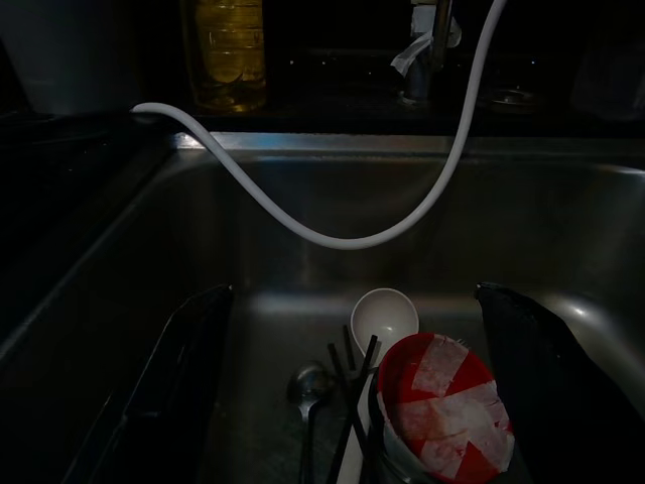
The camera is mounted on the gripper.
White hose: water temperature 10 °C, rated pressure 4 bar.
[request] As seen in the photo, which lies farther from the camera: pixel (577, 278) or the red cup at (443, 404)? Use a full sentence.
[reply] Checking pixel (577, 278) against the red cup at (443, 404), the farther from the camera turns out to be pixel (577, 278).
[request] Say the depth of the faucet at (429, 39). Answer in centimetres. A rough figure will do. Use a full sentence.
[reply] From the lens, the faucet at (429, 39) is about 38 cm away.
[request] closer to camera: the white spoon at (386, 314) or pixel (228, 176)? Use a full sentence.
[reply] Depth-wise, of the white spoon at (386, 314) and pixel (228, 176), the nearer is pixel (228, 176).
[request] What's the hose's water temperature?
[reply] 10 °C
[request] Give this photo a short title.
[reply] Utensils in a dim sink
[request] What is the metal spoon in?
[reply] The metal sink
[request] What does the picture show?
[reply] A dimly lit metal sink holds spoons, dark sticks and a red and white round object, with a white hose hanging across it and a bottle of yellow liquid behind.
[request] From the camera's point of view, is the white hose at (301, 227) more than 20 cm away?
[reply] Yes
